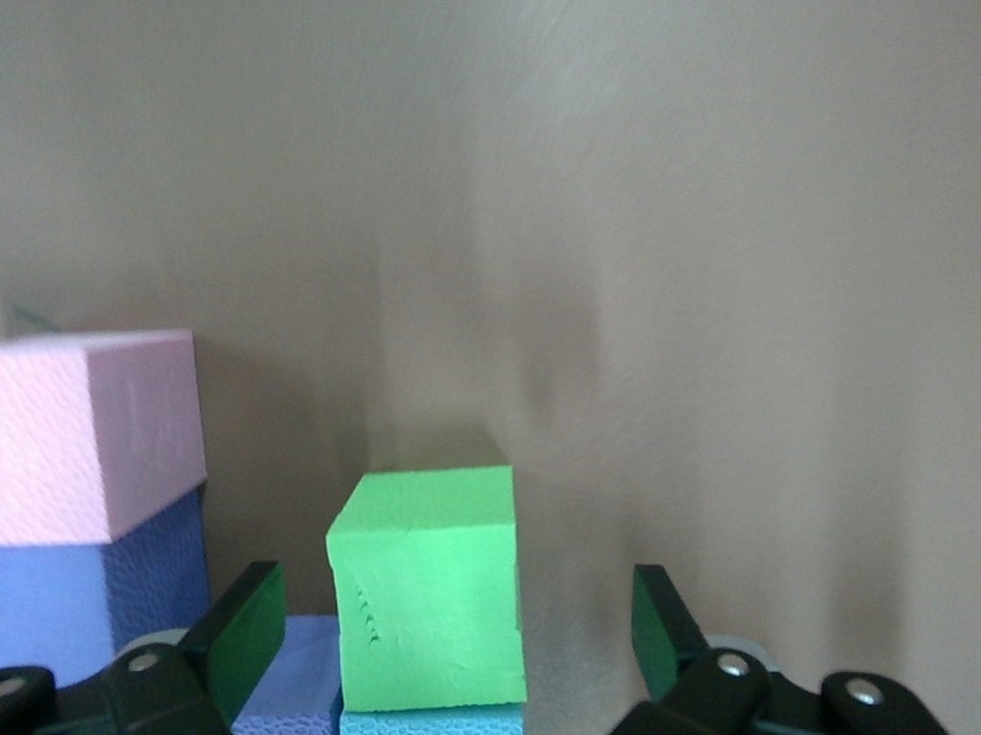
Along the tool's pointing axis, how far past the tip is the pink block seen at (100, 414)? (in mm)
18 mm.
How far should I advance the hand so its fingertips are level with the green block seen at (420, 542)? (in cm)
1.4 cm.
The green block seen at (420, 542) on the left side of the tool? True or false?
True.
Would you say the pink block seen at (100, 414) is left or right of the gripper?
Left.
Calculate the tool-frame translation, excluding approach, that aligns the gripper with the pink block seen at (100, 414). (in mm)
109 mm left, then 49 mm up.
